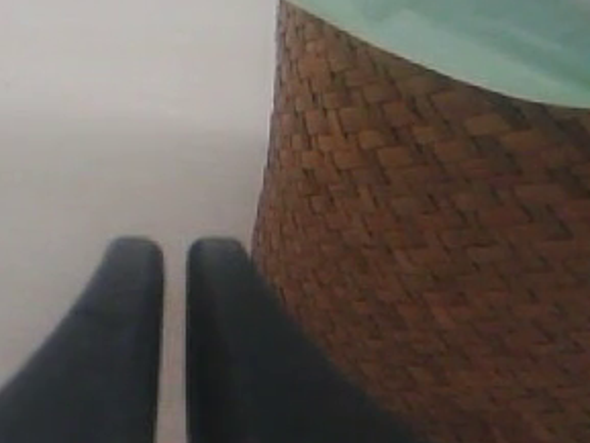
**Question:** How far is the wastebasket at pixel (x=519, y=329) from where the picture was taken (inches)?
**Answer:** Looks like 10.4in.

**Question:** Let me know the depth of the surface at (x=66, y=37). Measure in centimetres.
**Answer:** It's about 50.4cm away.

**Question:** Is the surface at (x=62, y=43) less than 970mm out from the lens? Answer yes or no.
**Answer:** Yes.

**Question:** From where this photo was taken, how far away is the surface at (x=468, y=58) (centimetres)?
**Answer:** Somewhere near 20.9cm.

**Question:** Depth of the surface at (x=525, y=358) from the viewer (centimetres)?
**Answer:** It's 26.9cm away.

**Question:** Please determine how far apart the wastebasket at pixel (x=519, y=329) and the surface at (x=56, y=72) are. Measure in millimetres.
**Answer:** Around 291mm.

